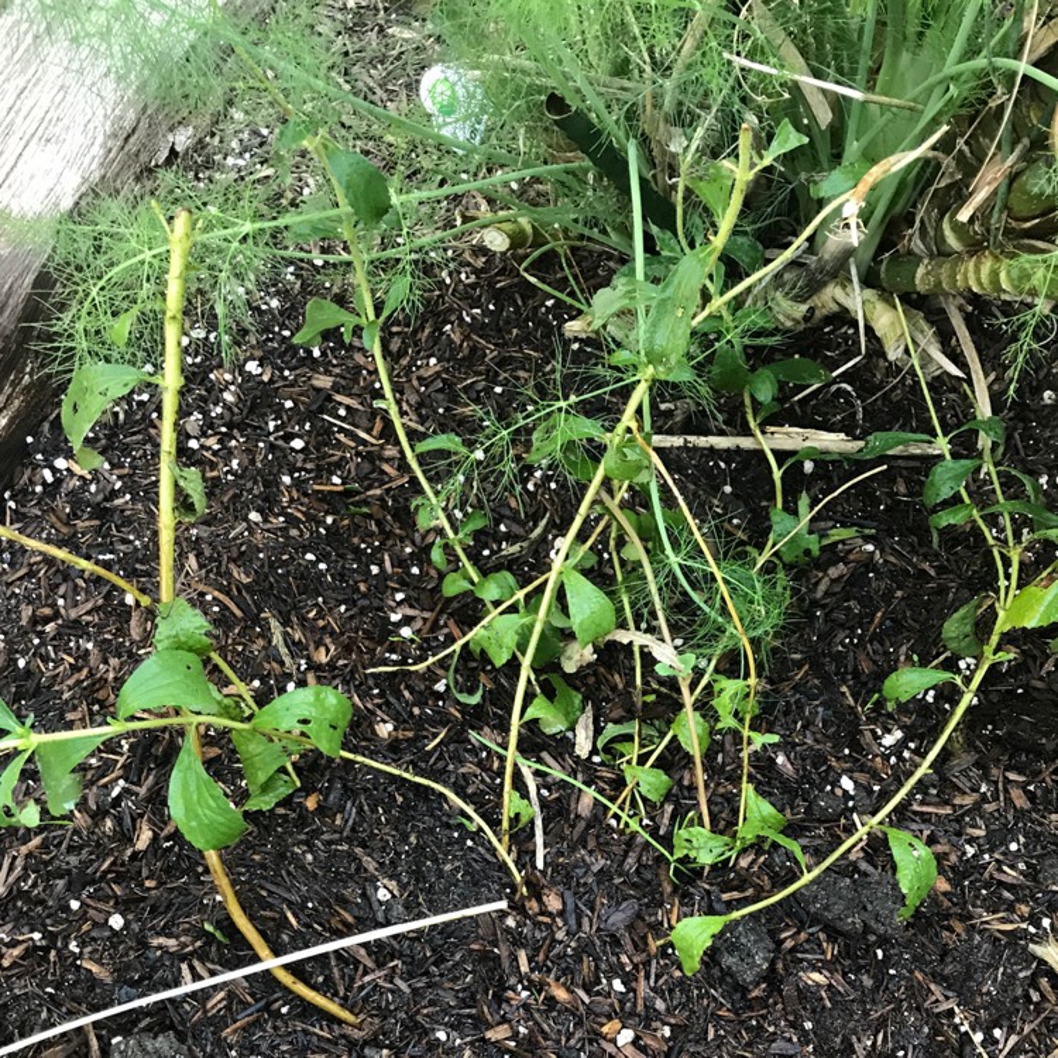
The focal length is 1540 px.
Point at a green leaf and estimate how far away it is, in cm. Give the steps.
Pixel: (673, 316)
Opposite edges: (658, 377), (693, 254)
Span in pixels = √((693 - 658)² + (377 - 254)²) = 128 px
Actual span ≈ 5.8 cm
Depth = focal length × actual span / span in pixels = 1540 × 5.8 / 128 = 69.8 cm
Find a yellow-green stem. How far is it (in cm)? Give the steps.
Pixel: (552, 596)
Opposite edges: (505, 845), (641, 380)
Span in pixels = √((641 - 505)² + (845 - 380)²) = 484 px
Actual span ≈ 24.8 cm
Depth = focal length × actual span / span in pixels = 1540 × 24.8 / 484 = 78.9 cm
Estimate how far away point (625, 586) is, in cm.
89.4
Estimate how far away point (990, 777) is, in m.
0.893
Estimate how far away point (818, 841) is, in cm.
87.3
